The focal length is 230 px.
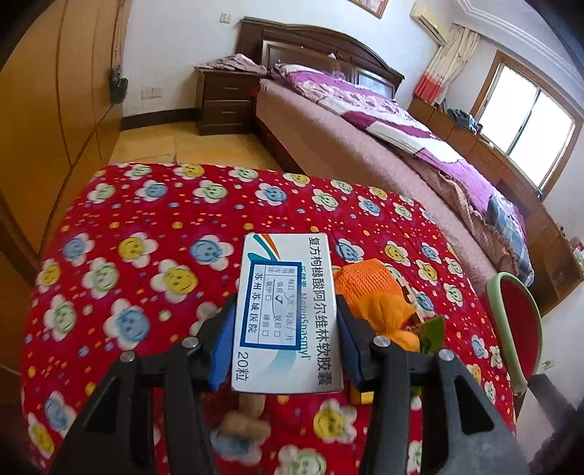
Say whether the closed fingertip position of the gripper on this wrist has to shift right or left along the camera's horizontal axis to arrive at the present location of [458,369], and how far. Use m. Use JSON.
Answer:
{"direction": "right", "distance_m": 0.061}

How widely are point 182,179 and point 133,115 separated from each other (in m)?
1.79

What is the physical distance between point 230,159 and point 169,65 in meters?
1.00

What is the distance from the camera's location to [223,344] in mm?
80

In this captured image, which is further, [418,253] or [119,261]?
[418,253]

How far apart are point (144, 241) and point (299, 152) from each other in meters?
1.07

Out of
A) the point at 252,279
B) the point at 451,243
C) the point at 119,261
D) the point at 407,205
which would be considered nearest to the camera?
the point at 252,279

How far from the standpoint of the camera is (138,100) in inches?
47.52

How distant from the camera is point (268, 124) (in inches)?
52.39

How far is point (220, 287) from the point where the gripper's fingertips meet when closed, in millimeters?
73

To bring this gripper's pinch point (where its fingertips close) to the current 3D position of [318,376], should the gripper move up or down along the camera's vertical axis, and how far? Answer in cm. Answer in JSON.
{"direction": "down", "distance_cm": 2.2}

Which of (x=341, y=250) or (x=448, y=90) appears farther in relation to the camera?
(x=448, y=90)

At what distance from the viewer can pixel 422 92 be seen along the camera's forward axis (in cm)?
227.5

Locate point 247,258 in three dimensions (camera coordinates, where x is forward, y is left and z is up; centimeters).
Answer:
(12.2, 2.3, -1.0)

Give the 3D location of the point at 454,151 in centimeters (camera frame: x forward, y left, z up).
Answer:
(153.9, -153.5, 83.2)

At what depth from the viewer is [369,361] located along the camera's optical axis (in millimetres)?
69

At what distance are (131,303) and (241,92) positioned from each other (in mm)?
1645

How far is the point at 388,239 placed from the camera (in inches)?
10.85

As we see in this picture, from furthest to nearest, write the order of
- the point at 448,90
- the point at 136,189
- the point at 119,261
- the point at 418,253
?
1. the point at 448,90
2. the point at 418,253
3. the point at 136,189
4. the point at 119,261

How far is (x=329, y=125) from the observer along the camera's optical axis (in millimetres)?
932

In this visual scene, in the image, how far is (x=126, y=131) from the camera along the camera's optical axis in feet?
4.31

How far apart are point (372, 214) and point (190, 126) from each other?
5.761 ft

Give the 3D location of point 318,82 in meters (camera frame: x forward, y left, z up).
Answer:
(1.313, -0.214, 1.150)

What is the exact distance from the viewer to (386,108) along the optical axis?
1.57 meters

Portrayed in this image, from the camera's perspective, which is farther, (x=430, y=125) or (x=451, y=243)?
(x=430, y=125)

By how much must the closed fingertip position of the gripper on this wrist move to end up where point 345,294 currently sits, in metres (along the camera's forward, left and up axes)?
(0.046, -0.047, -0.008)

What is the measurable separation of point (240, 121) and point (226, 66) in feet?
1.50
